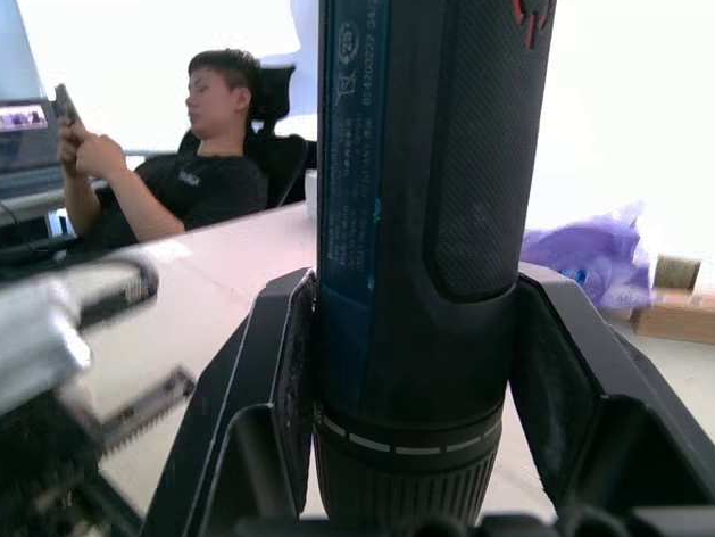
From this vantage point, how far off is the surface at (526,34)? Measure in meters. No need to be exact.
The surface at (526,34) lies at roughly 0.06 m from the camera.
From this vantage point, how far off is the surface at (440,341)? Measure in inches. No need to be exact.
Looking through the camera, the surface at (440,341) is about 3 in away.
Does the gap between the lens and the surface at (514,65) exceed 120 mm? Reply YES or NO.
NO
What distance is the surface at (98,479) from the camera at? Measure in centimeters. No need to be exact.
Relative to the camera, the surface at (98,479) sits at a depth of 14 cm.
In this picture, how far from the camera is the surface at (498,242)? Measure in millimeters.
From the lens, the surface at (498,242) is about 69 mm away.
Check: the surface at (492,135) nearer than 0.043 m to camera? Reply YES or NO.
NO
